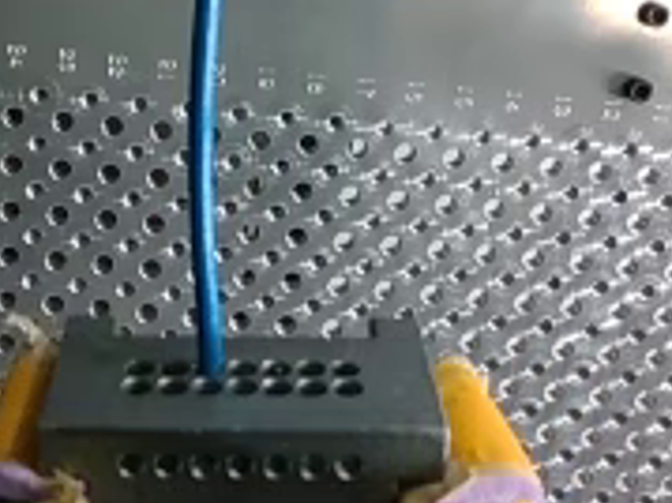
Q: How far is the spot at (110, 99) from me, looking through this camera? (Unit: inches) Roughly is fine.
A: The depth is 18 inches.
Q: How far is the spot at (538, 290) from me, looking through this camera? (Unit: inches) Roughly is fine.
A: The depth is 19 inches.
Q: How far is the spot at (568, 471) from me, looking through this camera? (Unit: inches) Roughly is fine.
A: The depth is 21 inches.
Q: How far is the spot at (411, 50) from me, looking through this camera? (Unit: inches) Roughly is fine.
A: The depth is 18 inches.
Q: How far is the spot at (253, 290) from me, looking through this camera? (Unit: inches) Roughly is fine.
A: The depth is 19 inches.
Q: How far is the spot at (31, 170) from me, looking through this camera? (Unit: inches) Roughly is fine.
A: The depth is 18 inches.
